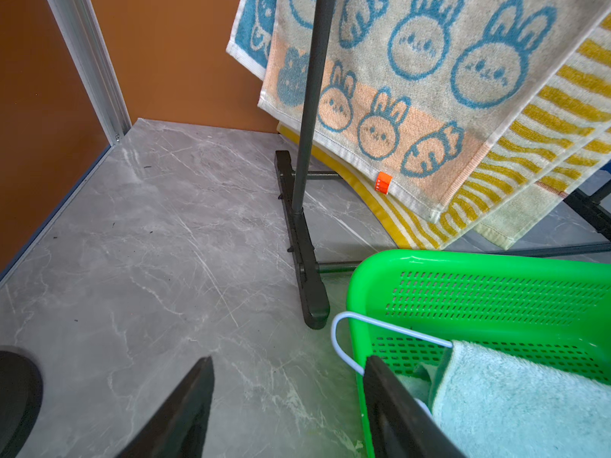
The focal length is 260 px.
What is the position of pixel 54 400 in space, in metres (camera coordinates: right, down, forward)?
(-0.229, 0.146, 0.222)

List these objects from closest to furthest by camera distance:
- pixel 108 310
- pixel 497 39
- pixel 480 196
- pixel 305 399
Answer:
pixel 497 39
pixel 305 399
pixel 108 310
pixel 480 196

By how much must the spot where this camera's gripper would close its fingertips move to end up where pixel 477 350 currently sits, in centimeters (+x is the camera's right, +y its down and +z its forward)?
(13.3, 3.6, 10.6)

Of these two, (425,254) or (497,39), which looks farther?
(425,254)

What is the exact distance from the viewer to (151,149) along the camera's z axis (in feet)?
1.531

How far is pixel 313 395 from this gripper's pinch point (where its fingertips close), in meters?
0.196

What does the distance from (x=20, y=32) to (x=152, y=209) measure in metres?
0.270

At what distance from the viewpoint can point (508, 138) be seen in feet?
0.863

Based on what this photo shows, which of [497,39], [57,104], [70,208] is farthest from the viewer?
[57,104]

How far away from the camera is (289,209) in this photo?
15.39 inches

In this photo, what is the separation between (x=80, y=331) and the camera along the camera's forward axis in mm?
259

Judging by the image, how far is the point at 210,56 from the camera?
17.98 inches

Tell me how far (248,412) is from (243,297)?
4.40 inches

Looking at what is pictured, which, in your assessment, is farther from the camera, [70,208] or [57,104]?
[57,104]

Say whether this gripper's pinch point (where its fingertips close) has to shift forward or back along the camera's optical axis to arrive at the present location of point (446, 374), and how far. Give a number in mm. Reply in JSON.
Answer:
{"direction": "forward", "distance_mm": 113}

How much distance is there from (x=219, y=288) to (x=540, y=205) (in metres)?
0.384

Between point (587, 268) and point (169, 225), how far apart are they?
50.1cm

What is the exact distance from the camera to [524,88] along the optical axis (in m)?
0.196

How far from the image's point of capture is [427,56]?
0.736 ft

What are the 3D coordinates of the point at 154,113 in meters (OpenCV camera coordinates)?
(-0.321, -0.230, 0.521)

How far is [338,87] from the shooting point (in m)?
0.283

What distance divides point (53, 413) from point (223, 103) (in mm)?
500

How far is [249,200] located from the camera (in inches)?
16.49

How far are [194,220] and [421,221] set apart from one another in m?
0.339

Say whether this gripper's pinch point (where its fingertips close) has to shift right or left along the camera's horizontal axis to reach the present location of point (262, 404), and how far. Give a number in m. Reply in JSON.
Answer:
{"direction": "left", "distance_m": 0.037}

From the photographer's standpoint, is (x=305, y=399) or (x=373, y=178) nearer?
(x=305, y=399)

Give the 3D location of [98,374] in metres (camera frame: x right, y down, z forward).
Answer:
(-0.202, 0.132, 0.239)
